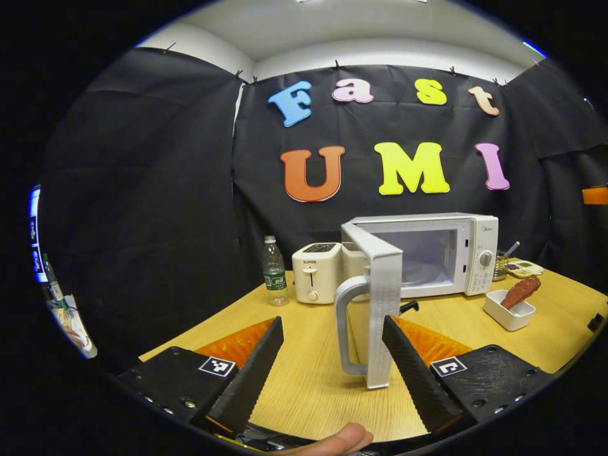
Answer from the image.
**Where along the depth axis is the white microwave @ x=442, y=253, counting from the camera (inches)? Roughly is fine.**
I'd say 20 in.

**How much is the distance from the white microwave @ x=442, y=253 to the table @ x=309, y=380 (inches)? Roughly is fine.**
Around 21 in, point to point.

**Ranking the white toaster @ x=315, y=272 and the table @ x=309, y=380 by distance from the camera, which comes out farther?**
The white toaster is the more distant one.

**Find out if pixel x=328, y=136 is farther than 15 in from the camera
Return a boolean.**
True

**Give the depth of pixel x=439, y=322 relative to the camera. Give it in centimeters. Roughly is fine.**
Close to 33 cm.

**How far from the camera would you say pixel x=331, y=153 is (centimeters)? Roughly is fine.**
Around 91 cm.

